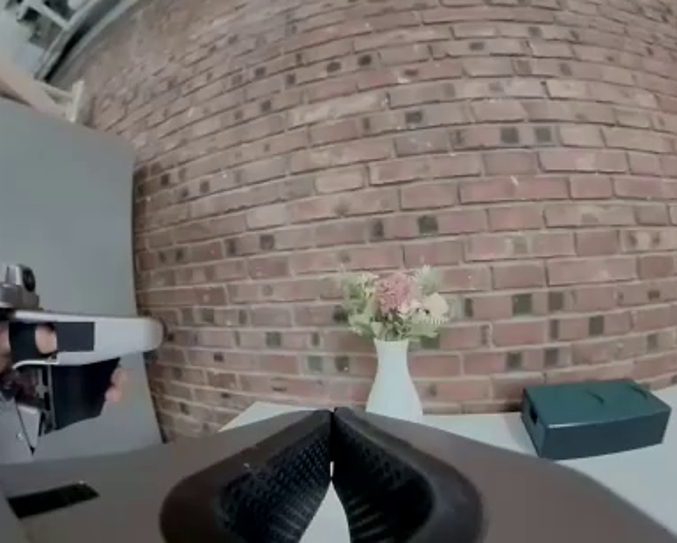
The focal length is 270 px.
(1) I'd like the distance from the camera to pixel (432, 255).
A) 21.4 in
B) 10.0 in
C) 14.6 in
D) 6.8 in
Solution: A
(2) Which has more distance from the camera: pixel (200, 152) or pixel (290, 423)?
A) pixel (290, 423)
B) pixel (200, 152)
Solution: B
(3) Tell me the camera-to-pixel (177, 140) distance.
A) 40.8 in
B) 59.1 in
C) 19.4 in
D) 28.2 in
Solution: D
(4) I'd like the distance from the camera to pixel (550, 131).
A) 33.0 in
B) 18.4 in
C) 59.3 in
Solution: B
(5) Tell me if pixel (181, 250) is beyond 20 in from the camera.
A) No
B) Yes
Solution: B
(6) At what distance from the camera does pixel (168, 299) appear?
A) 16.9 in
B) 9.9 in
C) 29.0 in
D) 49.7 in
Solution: C
